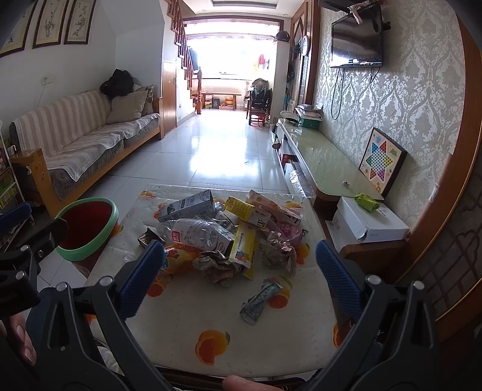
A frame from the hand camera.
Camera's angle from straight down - 56°
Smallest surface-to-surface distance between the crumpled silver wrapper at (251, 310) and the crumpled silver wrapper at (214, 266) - 5.0 centimeters
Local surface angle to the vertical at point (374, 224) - 84°
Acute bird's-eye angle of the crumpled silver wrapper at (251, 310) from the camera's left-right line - 54°
